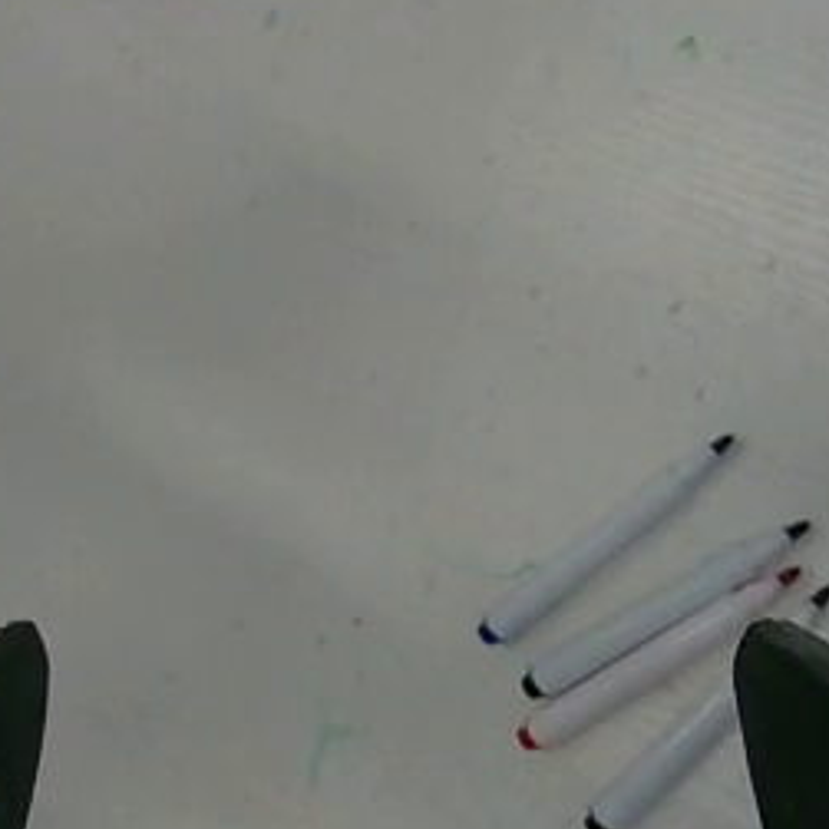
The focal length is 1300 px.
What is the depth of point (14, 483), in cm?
50.3
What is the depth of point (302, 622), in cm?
40.3
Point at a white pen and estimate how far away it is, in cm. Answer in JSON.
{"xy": [675, 487], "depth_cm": 32.7}
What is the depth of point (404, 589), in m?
0.380
